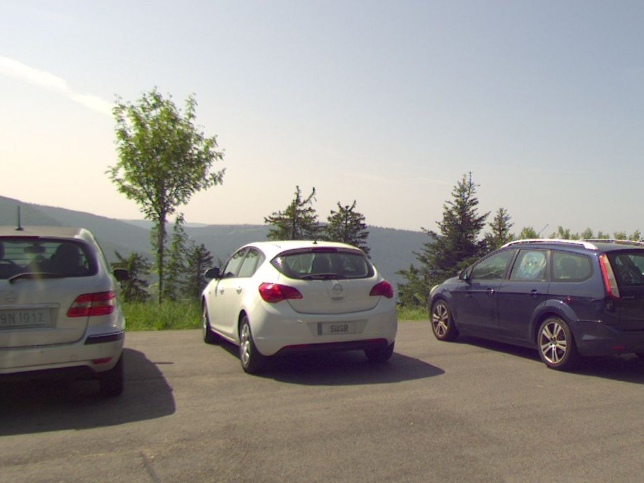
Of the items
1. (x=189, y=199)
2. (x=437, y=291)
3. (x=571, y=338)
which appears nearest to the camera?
(x=571, y=338)

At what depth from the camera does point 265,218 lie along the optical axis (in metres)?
73.5

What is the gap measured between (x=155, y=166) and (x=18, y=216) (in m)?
7.39

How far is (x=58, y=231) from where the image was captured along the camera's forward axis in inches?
258

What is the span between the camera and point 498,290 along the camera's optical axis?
8354 millimetres

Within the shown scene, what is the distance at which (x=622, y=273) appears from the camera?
6.80m

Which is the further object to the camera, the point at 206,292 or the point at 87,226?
the point at 206,292

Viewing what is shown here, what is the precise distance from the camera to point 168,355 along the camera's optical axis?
897 centimetres

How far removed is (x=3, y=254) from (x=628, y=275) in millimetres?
6758

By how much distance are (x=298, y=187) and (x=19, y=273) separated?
6621cm

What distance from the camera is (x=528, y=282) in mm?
7841

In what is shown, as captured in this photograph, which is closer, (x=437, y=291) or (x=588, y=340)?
(x=588, y=340)

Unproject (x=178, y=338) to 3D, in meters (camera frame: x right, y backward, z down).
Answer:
(-2.16, -10.54, 1.45)

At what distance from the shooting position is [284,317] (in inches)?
280

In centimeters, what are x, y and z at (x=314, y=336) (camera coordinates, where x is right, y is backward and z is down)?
(-6, -717, 100)

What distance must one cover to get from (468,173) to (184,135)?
18093 millimetres

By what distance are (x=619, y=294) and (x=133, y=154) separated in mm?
9803

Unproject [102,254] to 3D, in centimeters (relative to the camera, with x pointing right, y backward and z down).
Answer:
(-244, -785, 14)

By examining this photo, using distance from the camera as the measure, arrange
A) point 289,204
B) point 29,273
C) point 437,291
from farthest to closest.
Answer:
point 289,204 > point 437,291 > point 29,273

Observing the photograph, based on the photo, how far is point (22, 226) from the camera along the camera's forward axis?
260 inches

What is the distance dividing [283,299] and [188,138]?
721 centimetres

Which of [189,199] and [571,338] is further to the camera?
[189,199]

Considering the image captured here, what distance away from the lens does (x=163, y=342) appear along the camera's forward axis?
1014 centimetres
